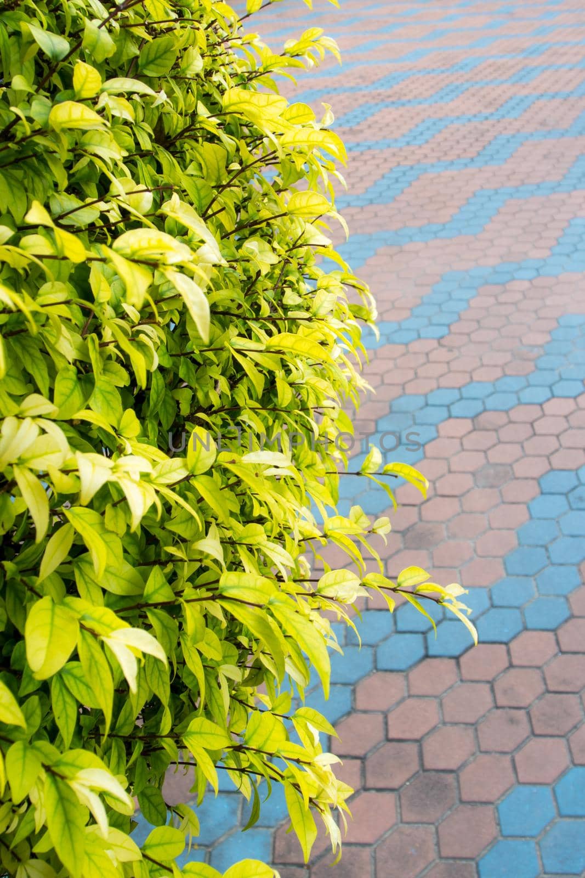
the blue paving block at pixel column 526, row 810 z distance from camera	11.5 ft
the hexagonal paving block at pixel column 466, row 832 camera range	11.3 ft
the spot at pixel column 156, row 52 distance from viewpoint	7.6 ft
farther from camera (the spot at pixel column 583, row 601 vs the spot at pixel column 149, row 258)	the spot at pixel column 583, row 601
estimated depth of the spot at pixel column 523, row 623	13.7 ft
